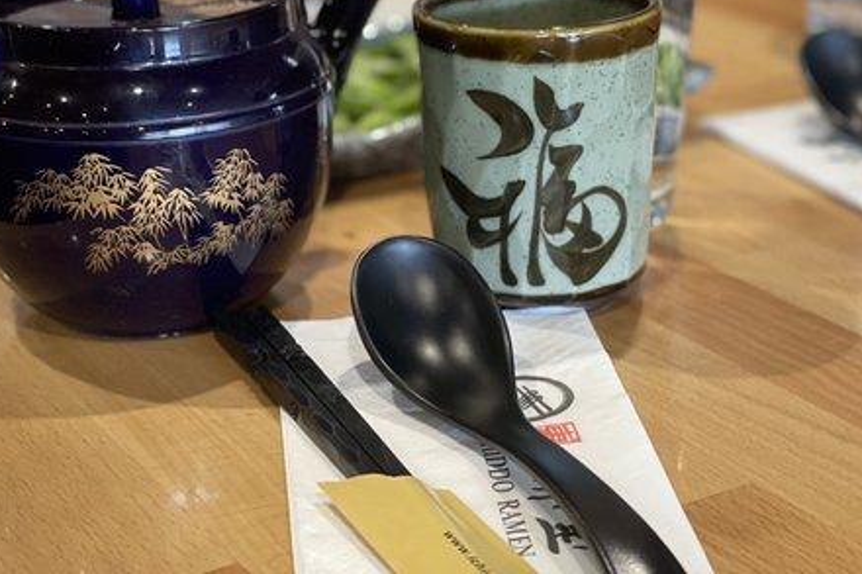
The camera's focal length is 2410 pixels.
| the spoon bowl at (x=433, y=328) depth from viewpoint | 71.7 centimeters. |
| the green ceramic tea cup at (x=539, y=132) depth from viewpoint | 73.0 centimeters. |
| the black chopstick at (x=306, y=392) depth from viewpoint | 70.7 centimeters. |
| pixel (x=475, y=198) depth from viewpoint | 74.6 centimeters. |
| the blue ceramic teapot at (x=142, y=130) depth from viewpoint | 70.9 centimeters. |
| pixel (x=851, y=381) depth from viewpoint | 71.7 centimeters. |
